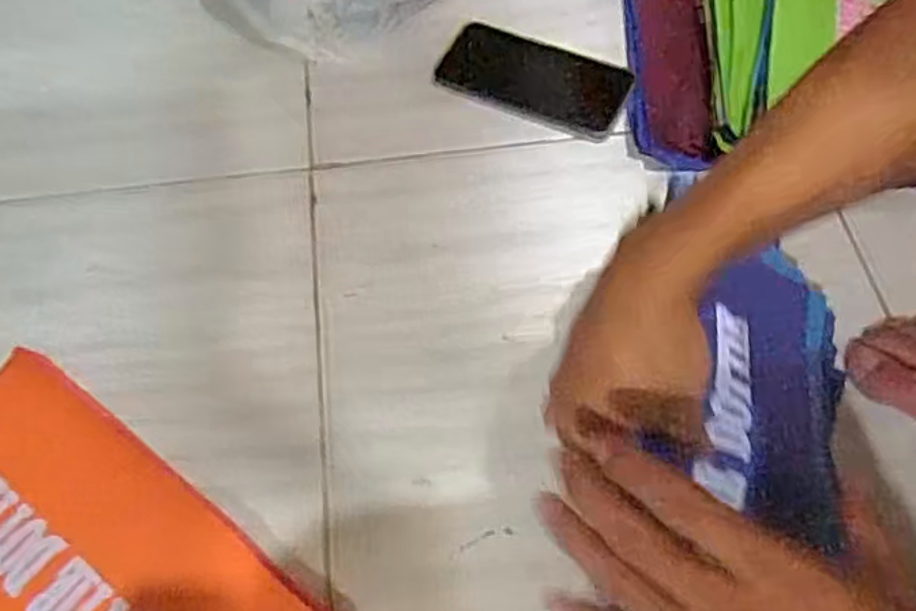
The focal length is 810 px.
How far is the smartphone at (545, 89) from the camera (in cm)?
69.4
